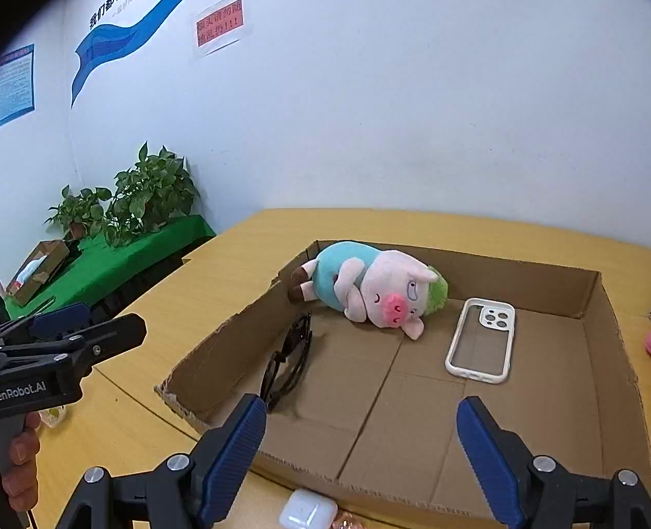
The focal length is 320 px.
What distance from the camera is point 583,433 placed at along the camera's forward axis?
0.207m

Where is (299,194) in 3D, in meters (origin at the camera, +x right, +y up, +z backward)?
(-0.088, 0.237, -1.049)

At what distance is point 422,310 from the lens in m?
0.391

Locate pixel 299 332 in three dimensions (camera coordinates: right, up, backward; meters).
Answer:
(-0.033, -0.084, -0.392)

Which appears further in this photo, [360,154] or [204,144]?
[204,144]

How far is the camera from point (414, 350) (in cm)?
37.2

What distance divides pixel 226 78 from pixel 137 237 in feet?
2.413

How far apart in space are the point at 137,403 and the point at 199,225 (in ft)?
3.460

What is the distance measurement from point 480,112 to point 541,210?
310 mm

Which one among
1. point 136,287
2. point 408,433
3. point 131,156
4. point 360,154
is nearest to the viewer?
point 408,433

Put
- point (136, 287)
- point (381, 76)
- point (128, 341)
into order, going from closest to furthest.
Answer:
point (128, 341)
point (381, 76)
point (136, 287)

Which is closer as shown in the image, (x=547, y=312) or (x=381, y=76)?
(x=547, y=312)

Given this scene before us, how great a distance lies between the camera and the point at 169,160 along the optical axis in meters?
1.149

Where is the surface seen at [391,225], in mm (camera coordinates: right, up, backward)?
(166, 102, -801)

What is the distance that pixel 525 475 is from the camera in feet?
0.186

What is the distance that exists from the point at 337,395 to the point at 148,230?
1215mm

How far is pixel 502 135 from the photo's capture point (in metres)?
0.682

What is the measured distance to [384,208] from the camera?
36.95 inches

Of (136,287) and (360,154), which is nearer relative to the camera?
(360,154)

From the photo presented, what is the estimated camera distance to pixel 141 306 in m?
0.617

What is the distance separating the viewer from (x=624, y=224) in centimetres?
58.2

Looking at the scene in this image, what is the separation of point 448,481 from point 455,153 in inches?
30.66

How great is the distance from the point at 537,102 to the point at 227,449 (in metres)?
0.891
